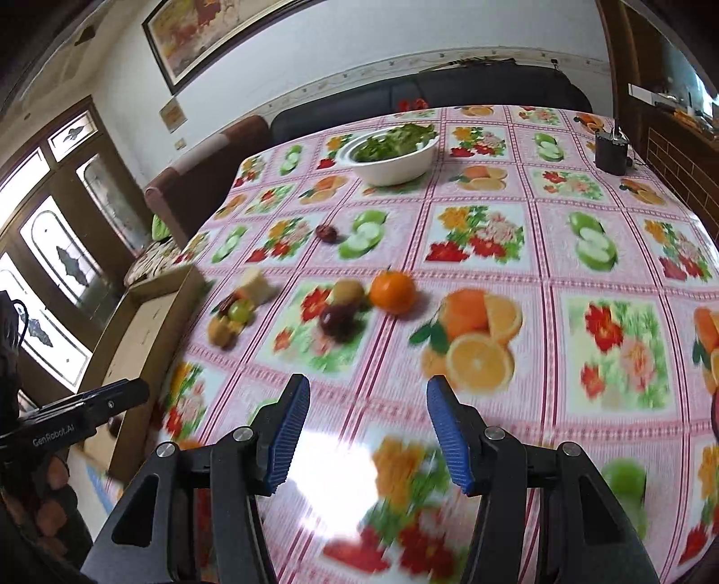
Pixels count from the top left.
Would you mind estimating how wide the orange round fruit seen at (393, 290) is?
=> Probably around 1.4 inches.
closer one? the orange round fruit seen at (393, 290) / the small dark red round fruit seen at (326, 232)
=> The orange round fruit is the nearer one.
